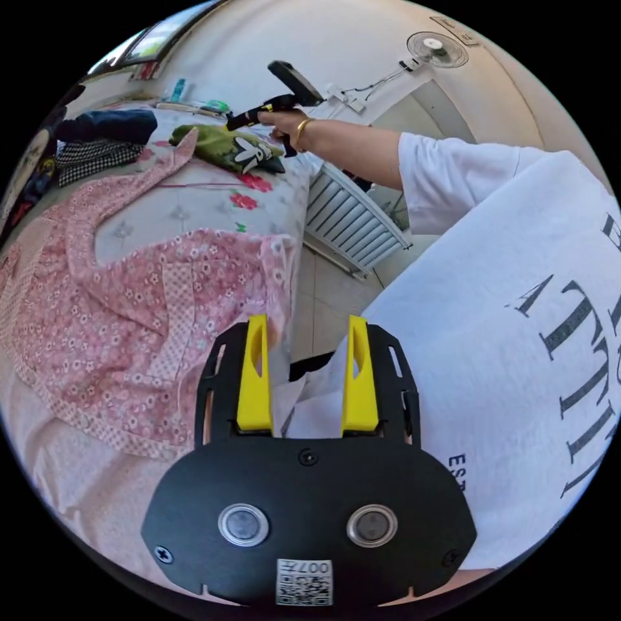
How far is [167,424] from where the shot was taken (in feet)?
0.413
